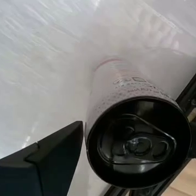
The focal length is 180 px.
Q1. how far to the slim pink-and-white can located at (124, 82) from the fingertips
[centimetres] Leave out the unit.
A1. 3.1

